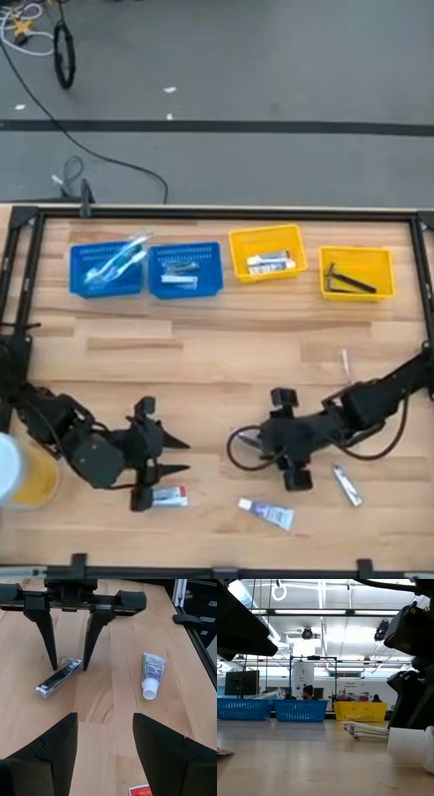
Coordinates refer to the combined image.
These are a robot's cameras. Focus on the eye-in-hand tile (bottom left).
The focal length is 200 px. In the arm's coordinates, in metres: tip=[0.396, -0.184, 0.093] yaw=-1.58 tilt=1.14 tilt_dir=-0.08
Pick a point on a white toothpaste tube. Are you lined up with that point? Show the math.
White toothpaste tube: pixel (153, 674)
Spot straight below the gripper: (84, 782)
Gap right in the picture ≈ 0.081 m
Gap up in the picture ≈ 0.123 m
Picture right, in the arm's axes = (cos(yaw), sin(yaw)) = (cos(-1.58), sin(-1.58)) = (-0.009, -1.000)
Picture up, in the arm's axes = (-sin(yaw), cos(yaw)) = (1.000, -0.009)
Move = gap right · picture right + gap up · picture up = 0.081 · (-0.009, -1.000) + 0.123 · (1.000, -0.009) = (0.122, -0.082) m
Target = tip + move = (0.396, -0.184) + (0.122, -0.082) = (0.518, -0.266) m
Length of the move = √(0.122² + (-0.082)²) = 0.147 m
Lined up (within 0.02 m)? 0.147 ≥ 0.02, so no
